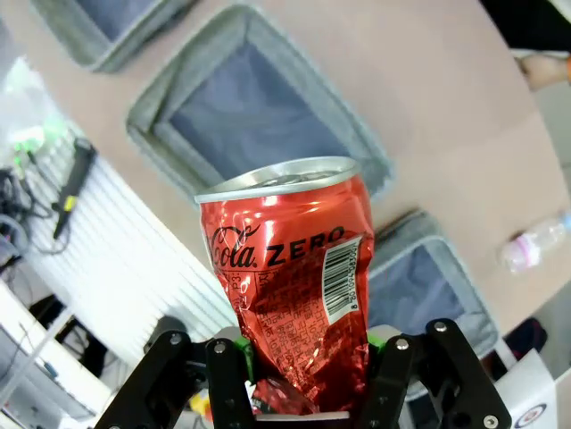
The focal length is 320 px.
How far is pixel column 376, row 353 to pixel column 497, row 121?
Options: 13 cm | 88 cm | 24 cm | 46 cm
46 cm

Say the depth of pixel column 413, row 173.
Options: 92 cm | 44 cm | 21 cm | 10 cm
44 cm

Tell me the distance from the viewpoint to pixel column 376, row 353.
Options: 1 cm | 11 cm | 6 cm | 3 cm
11 cm

